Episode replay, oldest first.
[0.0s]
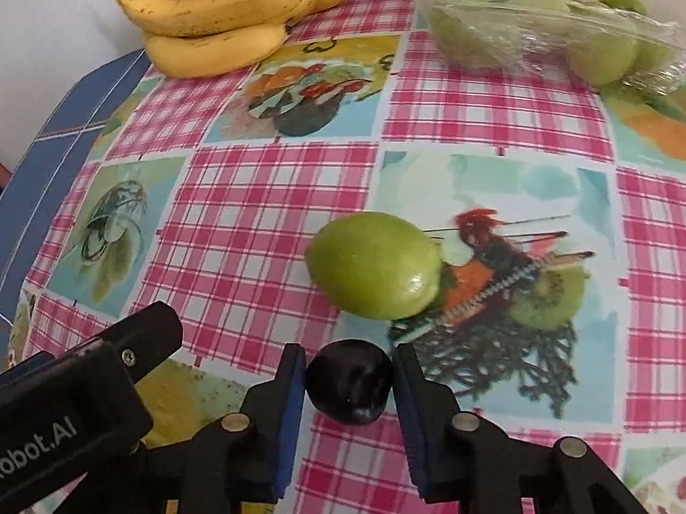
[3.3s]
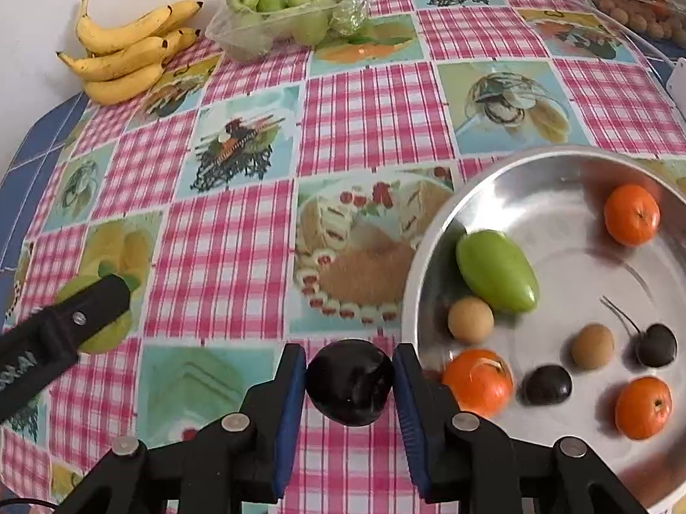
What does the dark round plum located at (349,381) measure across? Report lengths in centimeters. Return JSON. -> {"value_cm": 2.8}
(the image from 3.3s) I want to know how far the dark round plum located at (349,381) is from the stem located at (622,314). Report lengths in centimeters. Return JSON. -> {"value_cm": 18.3}
